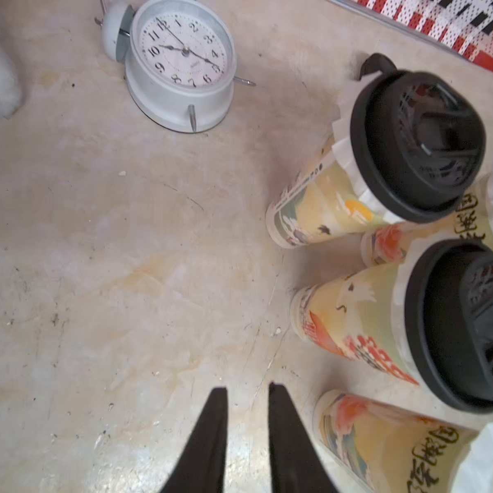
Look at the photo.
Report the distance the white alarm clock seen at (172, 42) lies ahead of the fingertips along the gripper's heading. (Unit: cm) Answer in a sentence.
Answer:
The approach-axis offset between the TCP and the white alarm clock seen at (172, 42) is 26.9cm.
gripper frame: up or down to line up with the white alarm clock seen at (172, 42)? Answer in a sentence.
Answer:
In the gripper's own frame, the vertical direction toward the white alarm clock seen at (172, 42) is up.
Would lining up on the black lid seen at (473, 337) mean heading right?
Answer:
Yep
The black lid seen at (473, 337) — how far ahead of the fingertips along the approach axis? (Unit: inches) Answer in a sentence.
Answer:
The fingertips would come level with the black lid seen at (473, 337) after a forward move of 1.3in.
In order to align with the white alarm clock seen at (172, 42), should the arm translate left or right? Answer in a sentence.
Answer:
The white alarm clock seen at (172, 42) is positioned to the gripper's left.
